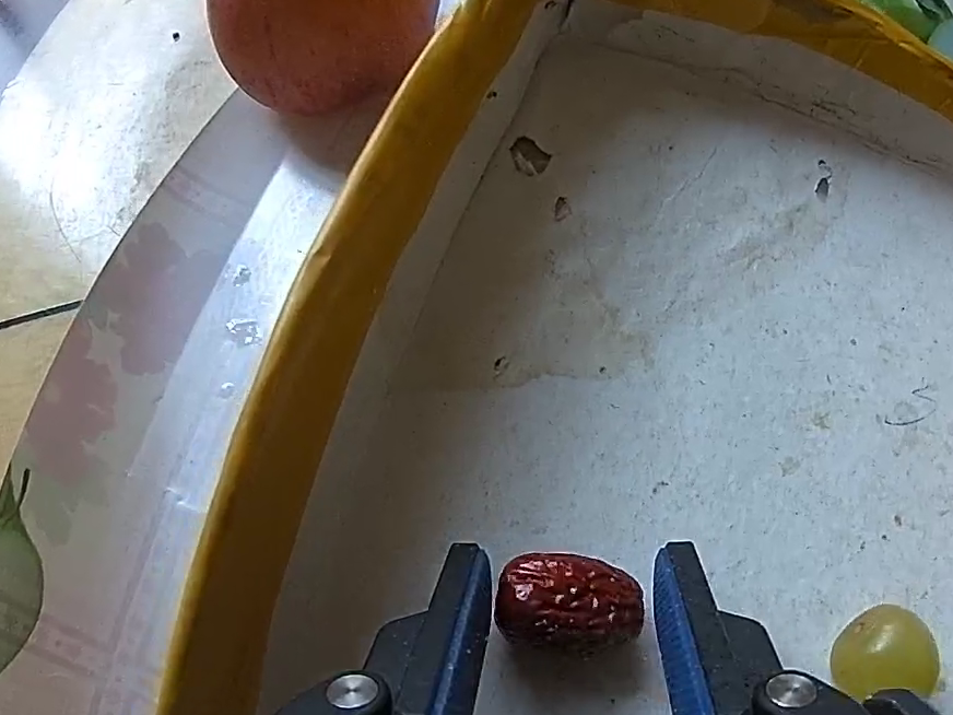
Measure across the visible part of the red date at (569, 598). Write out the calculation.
Real size ~ 1.9 cm
Edge pixels: (566, 648), (573, 553)
Apparent size = sqrt((573 - 566)**2 + (648 - 553)**2) = 95 px
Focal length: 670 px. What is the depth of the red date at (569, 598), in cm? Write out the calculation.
Distance from the camera = focal length * real size / apparent size = 670 * 1.9 / 95 = 13.4 cm
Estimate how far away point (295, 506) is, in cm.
11.6
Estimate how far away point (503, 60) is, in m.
0.148
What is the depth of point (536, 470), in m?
0.146
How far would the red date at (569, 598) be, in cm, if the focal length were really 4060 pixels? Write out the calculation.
Distance from the camera = focal length * real size / apparent size = 4060 * 1.9 / 95 = 81.2 cm
